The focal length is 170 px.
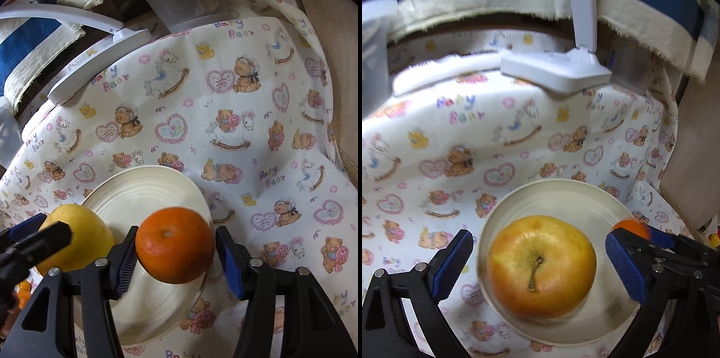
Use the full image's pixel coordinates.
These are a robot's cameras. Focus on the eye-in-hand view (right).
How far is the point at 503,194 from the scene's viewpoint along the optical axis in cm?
20.1

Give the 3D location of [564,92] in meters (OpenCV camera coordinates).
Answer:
(0.020, -0.073, 0.128)

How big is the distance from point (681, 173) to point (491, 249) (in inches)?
14.28

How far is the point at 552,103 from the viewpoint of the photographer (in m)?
0.14

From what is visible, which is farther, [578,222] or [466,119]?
[578,222]

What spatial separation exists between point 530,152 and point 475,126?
68 millimetres

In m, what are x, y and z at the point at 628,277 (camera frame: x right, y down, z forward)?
(0.045, 0.050, 0.068)

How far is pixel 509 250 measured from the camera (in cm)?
10.5

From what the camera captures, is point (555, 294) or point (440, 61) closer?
point (555, 294)

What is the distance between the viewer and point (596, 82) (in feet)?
0.50

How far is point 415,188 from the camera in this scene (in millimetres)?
133

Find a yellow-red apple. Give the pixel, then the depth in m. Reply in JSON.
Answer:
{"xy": [541, 266], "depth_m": 0.097}

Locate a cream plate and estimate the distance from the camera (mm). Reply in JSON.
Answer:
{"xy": [566, 196], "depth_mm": 220}

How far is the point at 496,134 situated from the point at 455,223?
11.7 cm

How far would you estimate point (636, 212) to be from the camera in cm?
27.6

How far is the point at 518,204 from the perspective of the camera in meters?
0.20

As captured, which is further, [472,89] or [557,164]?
[557,164]

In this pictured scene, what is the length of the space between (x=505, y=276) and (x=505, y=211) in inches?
3.82

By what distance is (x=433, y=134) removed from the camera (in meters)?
0.11
